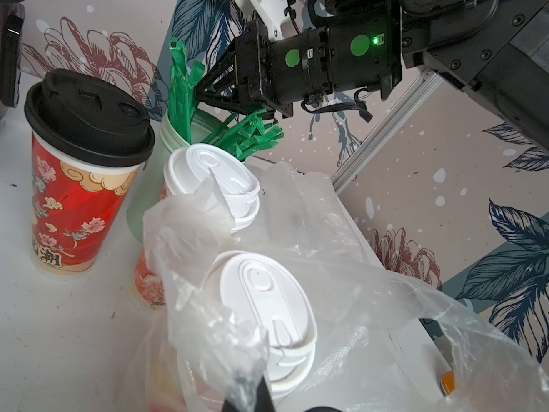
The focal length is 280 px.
What's the minimum gripper opening that fits around the cup at (92, 131)? Report lengths in meters.
Answer:
0.078 metres.
How long is the cup at (92, 131) please? Report lengths in meters.
Answer:
0.159 metres.
Compare the cup at (92, 131) with the white lid at (195, 162): which one is closer to the camera?
Answer:
The cup.
